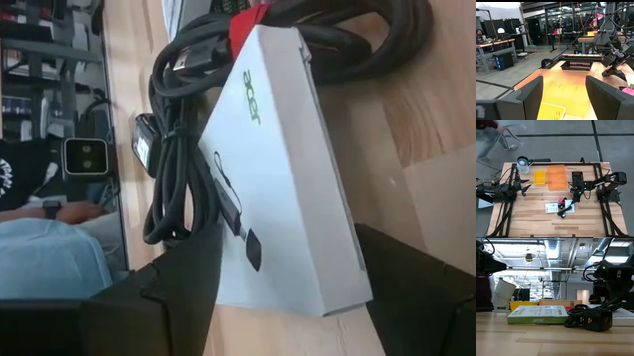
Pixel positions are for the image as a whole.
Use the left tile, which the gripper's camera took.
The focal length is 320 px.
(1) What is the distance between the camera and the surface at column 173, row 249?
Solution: roughly 0.084 metres
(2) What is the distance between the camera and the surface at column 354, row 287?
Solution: roughly 0.076 metres
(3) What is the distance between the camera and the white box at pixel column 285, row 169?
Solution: roughly 0.086 metres
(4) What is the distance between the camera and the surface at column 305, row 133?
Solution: roughly 0.088 metres
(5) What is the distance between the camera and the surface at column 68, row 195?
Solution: roughly 2.048 metres
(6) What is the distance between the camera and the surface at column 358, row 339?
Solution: roughly 0.122 metres
